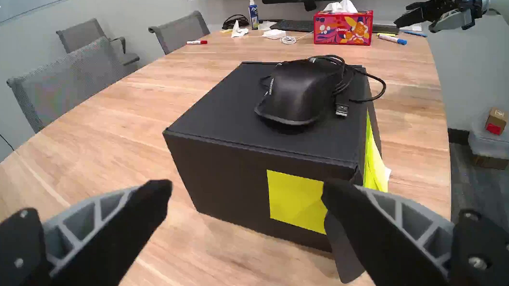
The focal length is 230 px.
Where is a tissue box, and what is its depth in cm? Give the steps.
Location: (342, 30)
Opposite edges: (313, 27), (372, 28)
Size in the image = √((372 − 313)² + (28 − 27)²) = 59 px
Actual size ≈ 22.6 cm
Depth = focal length × actual size ÷ size in the image = 230 × 22.6 ÷ 59 = 88.1 cm
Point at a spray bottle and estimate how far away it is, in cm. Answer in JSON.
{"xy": [253, 14], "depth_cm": 132.9}
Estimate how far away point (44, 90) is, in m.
0.759
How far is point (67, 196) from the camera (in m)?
0.408
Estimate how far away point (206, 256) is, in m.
0.290
